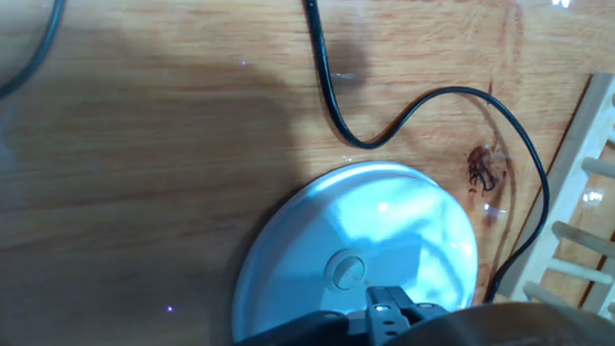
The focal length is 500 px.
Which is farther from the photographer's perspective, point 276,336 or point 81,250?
point 81,250

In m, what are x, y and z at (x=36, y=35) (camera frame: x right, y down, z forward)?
(-0.093, -0.047, 0.172)

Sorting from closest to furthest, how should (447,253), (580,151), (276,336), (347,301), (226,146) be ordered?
1. (276,336)
2. (226,146)
3. (347,301)
4. (447,253)
5. (580,151)

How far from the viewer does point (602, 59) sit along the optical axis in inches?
12.72

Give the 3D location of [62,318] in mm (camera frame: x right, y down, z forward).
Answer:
(-101, 60, 204)

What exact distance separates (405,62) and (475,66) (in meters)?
0.048

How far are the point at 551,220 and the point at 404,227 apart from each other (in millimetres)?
130

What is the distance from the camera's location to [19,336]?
0.649 feet

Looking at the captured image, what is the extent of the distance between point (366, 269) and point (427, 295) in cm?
5.1

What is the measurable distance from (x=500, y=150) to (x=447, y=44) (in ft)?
0.264

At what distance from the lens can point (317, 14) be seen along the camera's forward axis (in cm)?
21.6

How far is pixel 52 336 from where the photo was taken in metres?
0.204

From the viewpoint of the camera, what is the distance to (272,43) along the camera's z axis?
21.4 cm

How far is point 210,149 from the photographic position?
0.214 m

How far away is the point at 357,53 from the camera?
23.5 cm

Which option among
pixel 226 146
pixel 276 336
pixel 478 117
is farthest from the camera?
pixel 478 117

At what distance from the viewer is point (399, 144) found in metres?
0.262

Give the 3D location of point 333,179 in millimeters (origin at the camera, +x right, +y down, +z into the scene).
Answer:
(13, 3, 240)

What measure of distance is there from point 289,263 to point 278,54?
0.092m

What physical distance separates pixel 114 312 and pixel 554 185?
0.268 m

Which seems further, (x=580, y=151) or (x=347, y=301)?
(x=580, y=151)

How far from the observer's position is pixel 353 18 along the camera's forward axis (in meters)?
0.229

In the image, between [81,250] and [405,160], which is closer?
[81,250]
